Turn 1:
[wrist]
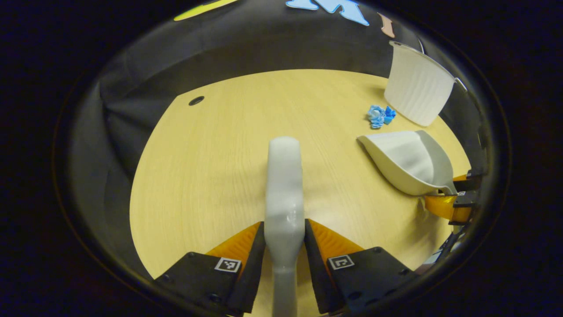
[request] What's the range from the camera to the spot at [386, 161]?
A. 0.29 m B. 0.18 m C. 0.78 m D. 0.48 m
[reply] B. 0.18 m
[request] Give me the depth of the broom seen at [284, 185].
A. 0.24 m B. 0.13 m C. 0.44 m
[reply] B. 0.13 m
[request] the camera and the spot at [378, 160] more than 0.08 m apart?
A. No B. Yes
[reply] B. Yes
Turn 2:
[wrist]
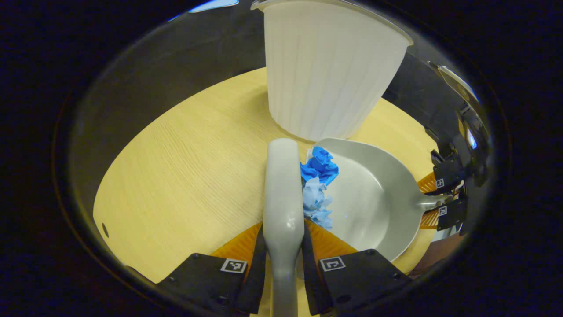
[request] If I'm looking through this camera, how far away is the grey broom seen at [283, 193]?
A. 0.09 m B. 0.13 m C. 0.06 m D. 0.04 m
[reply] B. 0.13 m
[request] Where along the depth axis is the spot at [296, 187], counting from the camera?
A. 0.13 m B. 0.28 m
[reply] A. 0.13 m
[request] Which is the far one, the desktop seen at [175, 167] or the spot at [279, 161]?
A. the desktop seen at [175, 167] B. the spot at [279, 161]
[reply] A. the desktop seen at [175, 167]
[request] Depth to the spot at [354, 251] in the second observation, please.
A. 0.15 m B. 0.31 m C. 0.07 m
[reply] C. 0.07 m
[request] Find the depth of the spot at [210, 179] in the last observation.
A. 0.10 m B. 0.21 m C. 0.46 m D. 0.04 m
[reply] B. 0.21 m
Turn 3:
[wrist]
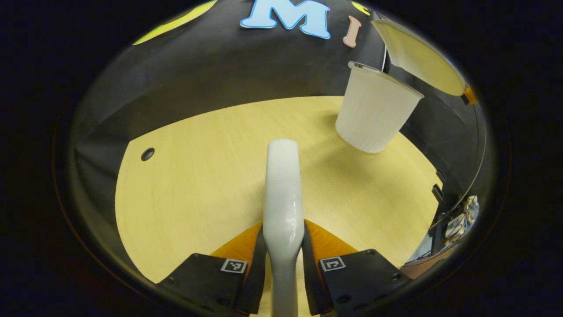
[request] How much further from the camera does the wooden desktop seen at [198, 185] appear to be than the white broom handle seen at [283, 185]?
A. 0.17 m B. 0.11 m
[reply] B. 0.11 m
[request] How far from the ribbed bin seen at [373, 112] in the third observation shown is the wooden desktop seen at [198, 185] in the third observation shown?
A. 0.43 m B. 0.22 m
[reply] A. 0.43 m
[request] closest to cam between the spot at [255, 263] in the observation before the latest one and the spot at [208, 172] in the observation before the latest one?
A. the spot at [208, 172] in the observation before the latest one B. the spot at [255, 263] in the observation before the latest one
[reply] B. the spot at [255, 263] in the observation before the latest one
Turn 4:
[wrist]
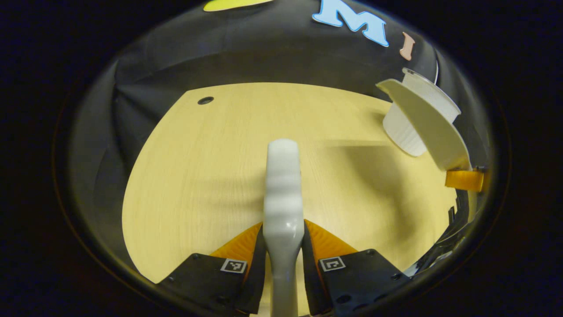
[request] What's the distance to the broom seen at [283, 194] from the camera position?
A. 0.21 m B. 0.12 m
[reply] B. 0.12 m
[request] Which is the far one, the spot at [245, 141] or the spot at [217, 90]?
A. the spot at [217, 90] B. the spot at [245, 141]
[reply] A. the spot at [217, 90]
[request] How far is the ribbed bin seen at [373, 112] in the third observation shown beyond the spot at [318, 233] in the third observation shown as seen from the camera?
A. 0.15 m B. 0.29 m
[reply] A. 0.15 m
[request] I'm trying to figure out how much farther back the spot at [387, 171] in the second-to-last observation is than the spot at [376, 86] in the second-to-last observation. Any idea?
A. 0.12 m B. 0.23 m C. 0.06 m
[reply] A. 0.12 m
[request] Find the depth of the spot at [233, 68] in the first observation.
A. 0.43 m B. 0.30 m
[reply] A. 0.43 m
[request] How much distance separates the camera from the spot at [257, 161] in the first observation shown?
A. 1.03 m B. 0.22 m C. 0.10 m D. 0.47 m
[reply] B. 0.22 m
